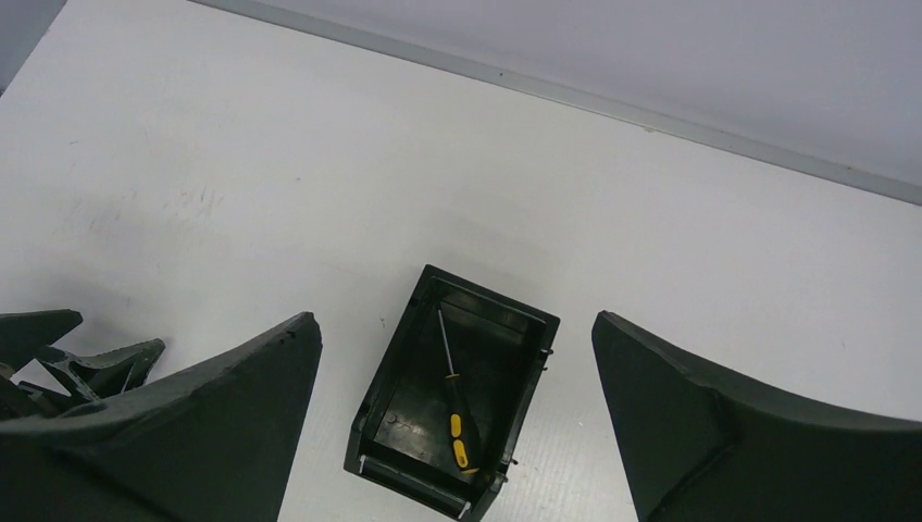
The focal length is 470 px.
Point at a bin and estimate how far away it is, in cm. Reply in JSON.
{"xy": [388, 364], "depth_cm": 36.8}
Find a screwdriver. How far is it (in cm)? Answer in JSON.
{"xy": [458, 408], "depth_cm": 41.7}
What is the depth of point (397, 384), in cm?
43.2
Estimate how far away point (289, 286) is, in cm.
46.0
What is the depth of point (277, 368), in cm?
11.4
